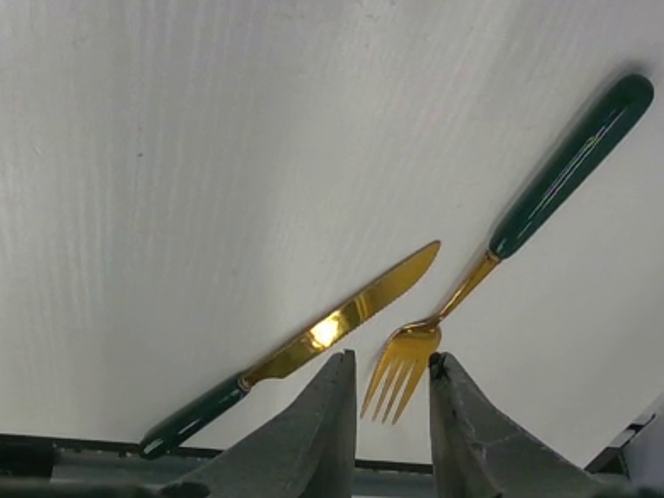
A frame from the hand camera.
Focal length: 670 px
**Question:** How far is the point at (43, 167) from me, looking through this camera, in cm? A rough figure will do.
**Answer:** Roughly 23 centimetres.

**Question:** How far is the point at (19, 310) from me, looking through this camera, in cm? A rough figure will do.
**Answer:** Roughly 28 centimetres.

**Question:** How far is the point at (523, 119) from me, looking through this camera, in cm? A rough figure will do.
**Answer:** Roughly 22 centimetres.

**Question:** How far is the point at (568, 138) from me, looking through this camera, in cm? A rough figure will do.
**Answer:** Roughly 22 centimetres.

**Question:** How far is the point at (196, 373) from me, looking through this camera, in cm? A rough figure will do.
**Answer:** Roughly 31 centimetres.

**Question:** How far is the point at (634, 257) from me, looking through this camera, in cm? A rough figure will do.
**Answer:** Roughly 26 centimetres.

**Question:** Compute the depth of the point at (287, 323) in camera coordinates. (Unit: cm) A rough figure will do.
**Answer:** Roughly 29 centimetres.

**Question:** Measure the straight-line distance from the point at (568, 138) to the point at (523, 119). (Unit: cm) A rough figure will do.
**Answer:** Roughly 2 centimetres.

